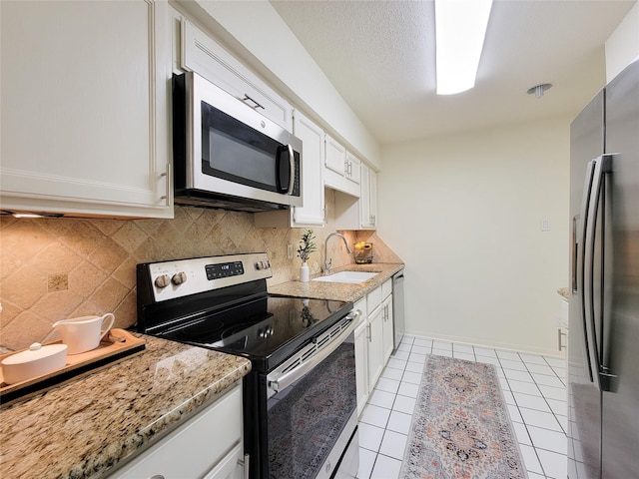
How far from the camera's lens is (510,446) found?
1597 mm

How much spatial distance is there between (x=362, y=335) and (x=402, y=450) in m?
0.65

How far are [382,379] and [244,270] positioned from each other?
5.28 ft

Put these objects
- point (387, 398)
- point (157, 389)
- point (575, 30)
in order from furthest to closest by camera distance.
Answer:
point (387, 398)
point (575, 30)
point (157, 389)

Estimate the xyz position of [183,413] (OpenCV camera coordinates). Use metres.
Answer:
(-0.28, 0.36, 0.57)

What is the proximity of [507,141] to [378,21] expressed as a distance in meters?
2.15

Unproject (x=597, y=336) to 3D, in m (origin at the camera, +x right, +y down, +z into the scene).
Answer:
(0.94, 0.33, 0.94)

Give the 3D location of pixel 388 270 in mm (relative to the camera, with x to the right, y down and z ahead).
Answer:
(697, 316, 2775)

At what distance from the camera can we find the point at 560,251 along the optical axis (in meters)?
2.72

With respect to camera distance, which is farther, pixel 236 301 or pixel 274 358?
pixel 236 301

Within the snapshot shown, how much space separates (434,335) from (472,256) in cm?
101

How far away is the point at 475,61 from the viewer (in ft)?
5.92

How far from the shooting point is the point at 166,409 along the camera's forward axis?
1.83 feet

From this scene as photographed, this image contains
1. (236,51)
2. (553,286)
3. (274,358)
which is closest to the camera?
(274,358)

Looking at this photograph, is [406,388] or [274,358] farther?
[406,388]

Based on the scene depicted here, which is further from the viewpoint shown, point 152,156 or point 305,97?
point 305,97

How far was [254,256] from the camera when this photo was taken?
162cm

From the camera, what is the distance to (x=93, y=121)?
706mm

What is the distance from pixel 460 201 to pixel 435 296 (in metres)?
1.14

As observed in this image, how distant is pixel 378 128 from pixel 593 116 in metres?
2.12

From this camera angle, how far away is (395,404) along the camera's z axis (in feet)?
6.57

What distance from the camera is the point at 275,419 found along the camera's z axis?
2.72 feet

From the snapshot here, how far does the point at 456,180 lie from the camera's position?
10.2ft
